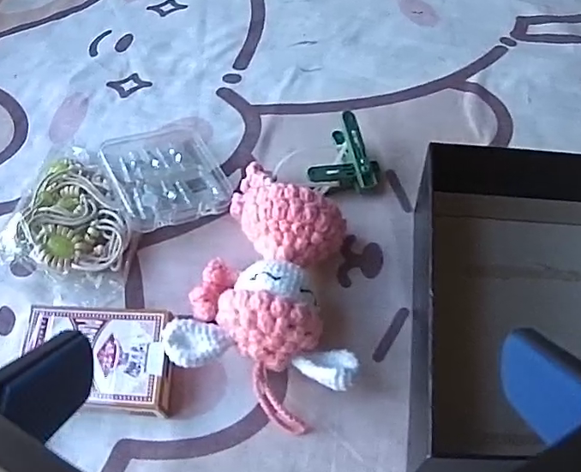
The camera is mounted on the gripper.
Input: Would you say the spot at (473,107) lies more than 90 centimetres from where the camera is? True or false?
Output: false
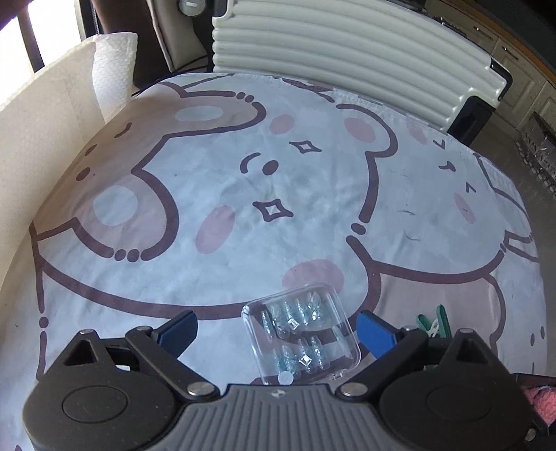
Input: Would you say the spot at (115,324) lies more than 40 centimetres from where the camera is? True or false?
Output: false
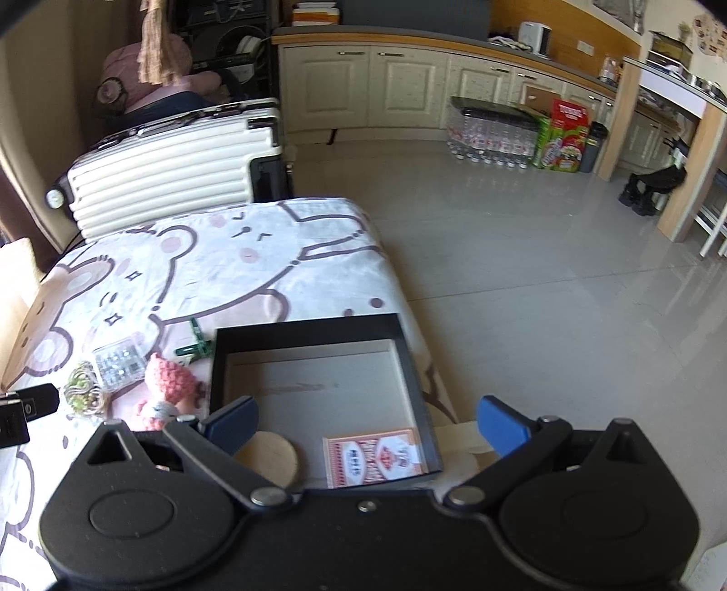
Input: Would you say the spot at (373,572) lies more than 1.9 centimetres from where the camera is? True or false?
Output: true
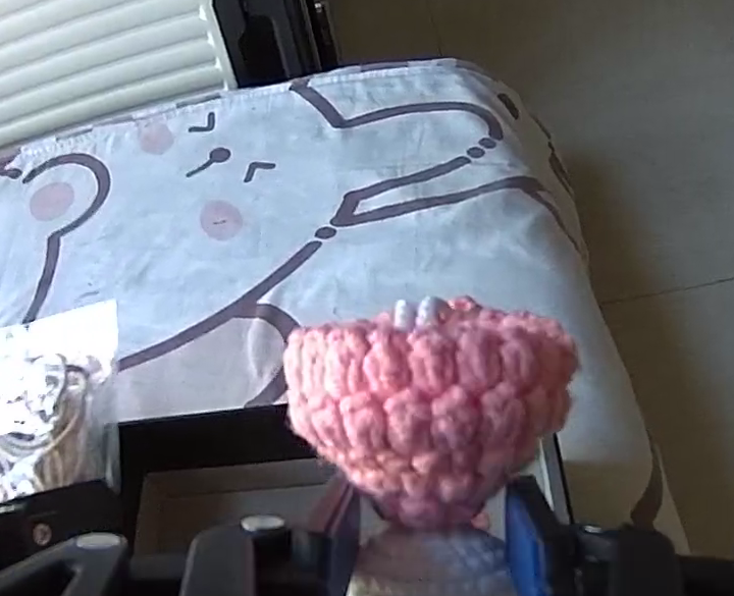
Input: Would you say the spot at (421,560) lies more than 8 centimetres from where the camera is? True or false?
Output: true
